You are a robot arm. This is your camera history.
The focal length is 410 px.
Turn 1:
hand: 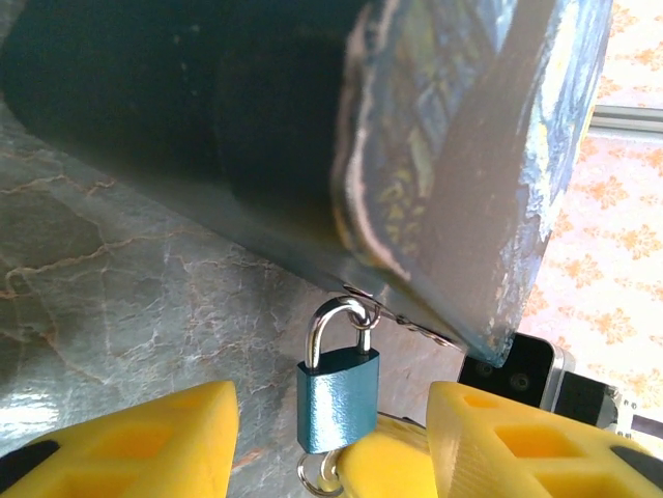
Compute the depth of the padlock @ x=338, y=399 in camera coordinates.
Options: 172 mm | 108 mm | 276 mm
108 mm
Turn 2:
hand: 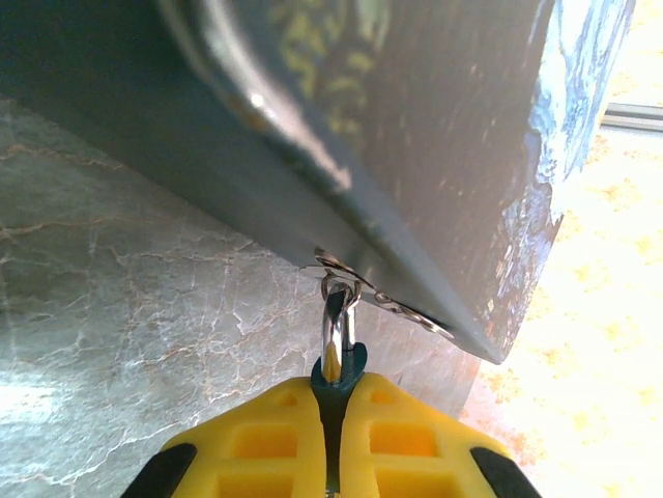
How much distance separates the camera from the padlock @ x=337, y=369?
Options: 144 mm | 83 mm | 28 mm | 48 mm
83 mm
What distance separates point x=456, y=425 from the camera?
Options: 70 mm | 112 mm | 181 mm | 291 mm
70 mm
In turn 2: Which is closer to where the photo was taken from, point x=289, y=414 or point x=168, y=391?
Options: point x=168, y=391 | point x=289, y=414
point x=289, y=414
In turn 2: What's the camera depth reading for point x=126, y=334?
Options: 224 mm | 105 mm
105 mm
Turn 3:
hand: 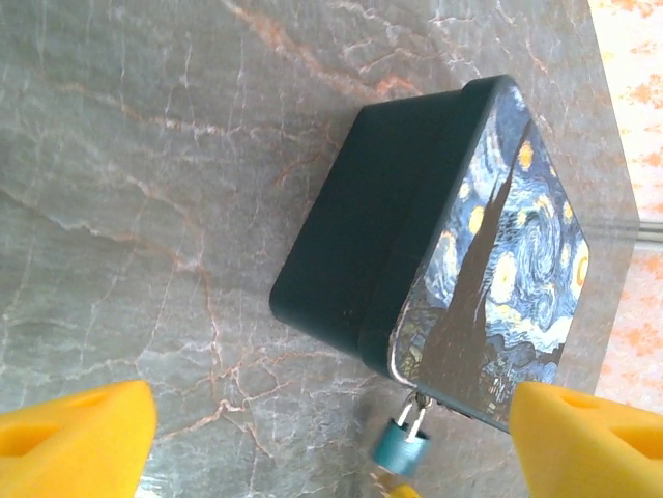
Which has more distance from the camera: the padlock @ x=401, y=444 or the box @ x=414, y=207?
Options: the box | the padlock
the padlock
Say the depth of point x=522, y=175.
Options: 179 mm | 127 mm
179 mm
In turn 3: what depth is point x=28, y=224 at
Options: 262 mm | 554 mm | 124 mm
124 mm
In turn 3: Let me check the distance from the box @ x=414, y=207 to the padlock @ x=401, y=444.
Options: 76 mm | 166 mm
166 mm
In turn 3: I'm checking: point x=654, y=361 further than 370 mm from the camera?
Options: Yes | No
Yes
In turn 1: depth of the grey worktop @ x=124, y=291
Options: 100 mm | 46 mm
100 mm
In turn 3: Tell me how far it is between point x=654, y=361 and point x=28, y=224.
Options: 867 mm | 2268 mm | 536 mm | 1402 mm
867 mm
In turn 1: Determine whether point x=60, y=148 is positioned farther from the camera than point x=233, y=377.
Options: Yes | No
No
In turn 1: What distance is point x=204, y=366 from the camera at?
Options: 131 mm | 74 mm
131 mm
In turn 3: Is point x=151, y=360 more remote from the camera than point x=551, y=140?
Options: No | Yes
No
